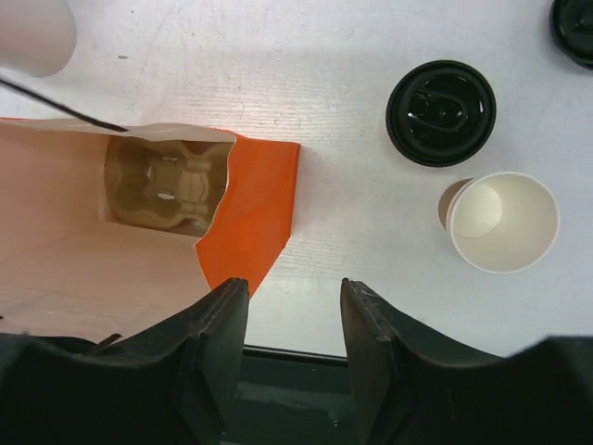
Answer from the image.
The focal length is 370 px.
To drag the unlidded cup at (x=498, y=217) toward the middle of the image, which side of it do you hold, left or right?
Left
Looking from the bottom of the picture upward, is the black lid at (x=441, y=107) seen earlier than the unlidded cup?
No
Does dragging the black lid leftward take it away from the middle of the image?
No
